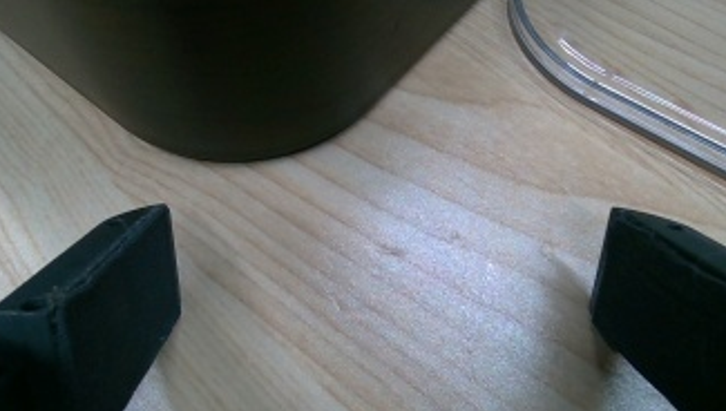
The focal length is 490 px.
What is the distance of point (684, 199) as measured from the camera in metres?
0.118

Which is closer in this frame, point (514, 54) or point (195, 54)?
point (195, 54)

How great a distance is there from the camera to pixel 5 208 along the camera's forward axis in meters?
0.109

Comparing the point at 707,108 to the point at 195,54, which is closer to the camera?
the point at 195,54

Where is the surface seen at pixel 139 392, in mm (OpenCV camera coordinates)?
(-44, 36, 92)

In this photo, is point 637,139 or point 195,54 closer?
point 195,54

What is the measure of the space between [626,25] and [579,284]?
8.4 cm

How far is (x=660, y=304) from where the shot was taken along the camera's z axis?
0.078 metres

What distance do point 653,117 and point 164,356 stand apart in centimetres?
13.0

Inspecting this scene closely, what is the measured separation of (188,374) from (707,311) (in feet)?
0.291

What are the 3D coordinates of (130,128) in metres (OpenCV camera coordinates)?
(-0.056, -0.018, 0.114)

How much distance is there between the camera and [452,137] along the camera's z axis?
0.405ft

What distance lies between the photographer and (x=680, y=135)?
12.5cm

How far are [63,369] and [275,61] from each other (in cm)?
5.8

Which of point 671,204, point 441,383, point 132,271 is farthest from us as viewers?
point 671,204

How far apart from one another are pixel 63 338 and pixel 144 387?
0.140ft

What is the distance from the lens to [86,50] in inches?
3.54

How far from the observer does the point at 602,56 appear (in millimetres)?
138

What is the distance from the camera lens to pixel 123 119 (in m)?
0.112

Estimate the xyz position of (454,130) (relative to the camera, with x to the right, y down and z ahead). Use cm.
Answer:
(2.3, -1.9, 12.4)

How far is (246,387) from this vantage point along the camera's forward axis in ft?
0.307

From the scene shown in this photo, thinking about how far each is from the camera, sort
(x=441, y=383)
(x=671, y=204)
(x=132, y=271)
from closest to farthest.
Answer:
(x=132, y=271)
(x=441, y=383)
(x=671, y=204)
